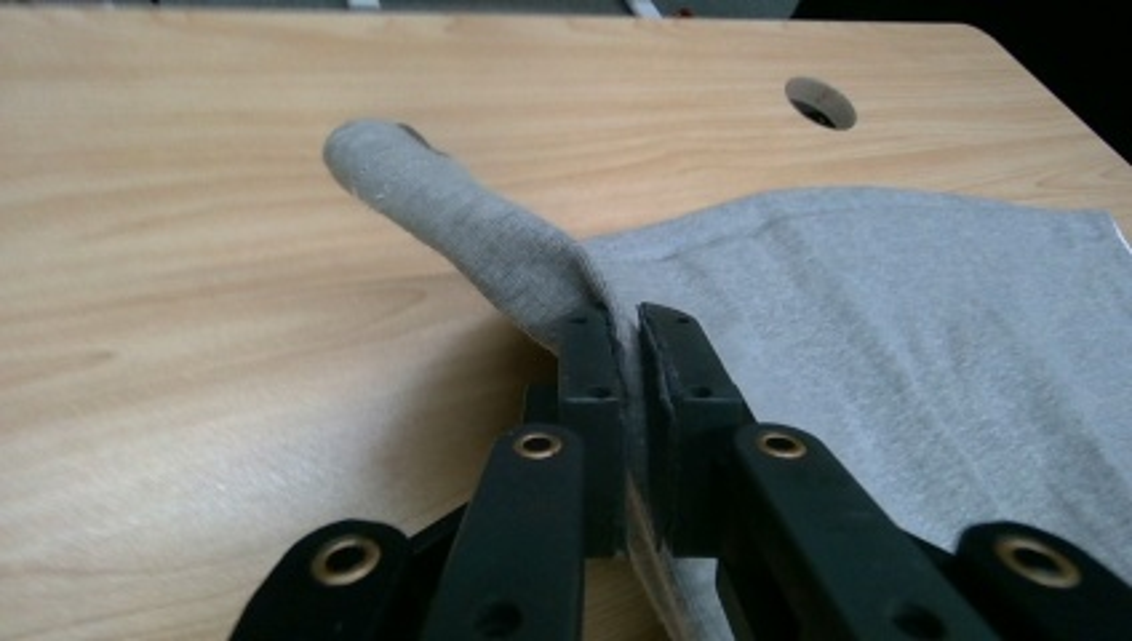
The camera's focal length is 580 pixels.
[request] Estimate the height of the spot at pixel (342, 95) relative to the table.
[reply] about 0 mm
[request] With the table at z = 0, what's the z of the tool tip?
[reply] about 94 mm
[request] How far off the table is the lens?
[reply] about 189 mm
